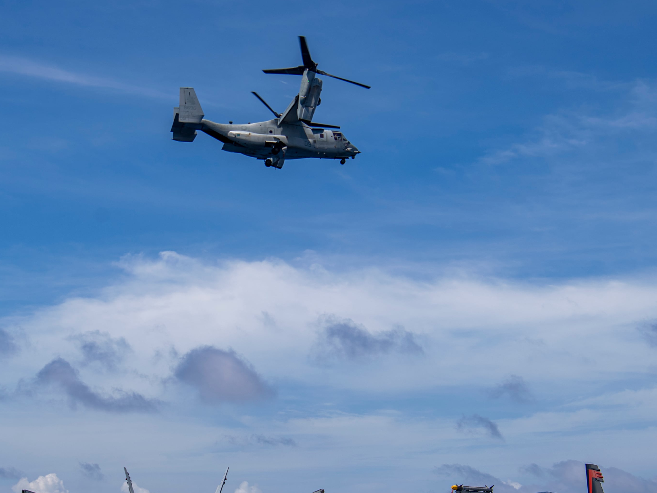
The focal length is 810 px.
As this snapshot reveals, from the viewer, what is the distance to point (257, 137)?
40890mm

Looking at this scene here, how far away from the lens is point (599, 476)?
32.0 metres

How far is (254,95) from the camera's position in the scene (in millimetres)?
43557

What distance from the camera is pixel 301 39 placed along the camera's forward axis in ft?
149

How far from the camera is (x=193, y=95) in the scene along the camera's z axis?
39.9 m

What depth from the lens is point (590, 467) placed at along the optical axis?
32.0 meters

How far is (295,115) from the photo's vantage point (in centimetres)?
4248

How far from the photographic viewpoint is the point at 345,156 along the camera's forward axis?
146 ft

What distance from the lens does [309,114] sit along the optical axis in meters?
43.3
